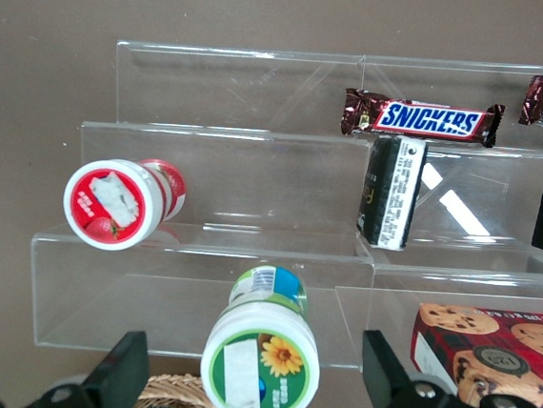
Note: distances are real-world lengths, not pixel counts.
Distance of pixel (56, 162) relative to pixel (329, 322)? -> 33 centimeters
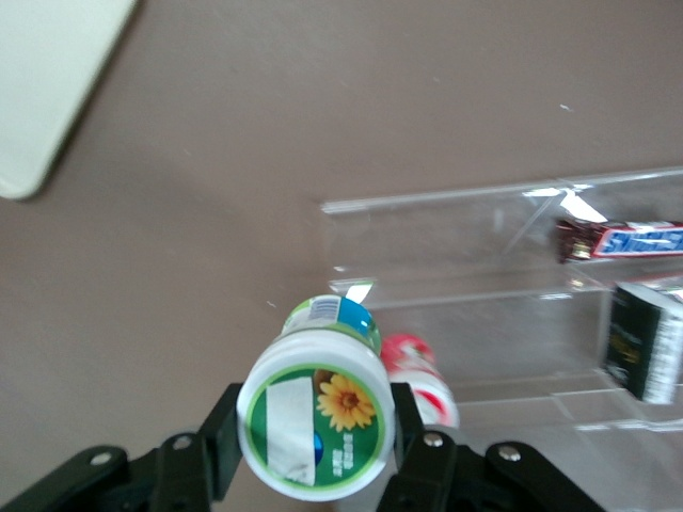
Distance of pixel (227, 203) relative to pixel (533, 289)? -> 32 centimeters
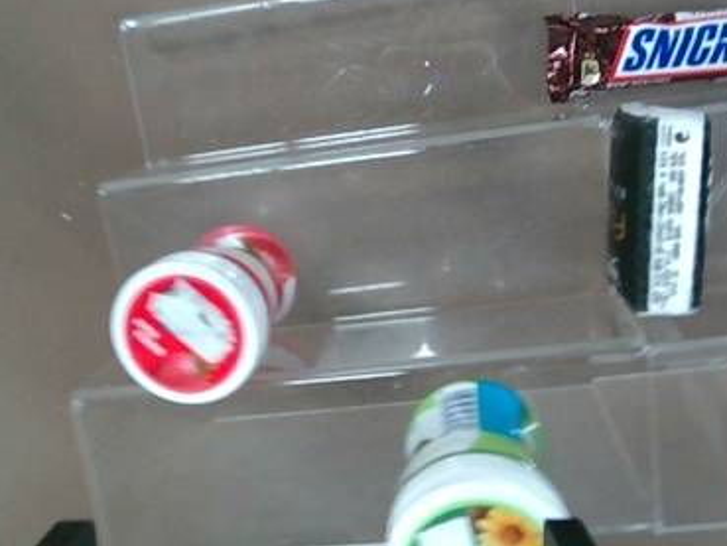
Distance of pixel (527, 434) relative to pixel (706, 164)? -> 12 centimeters
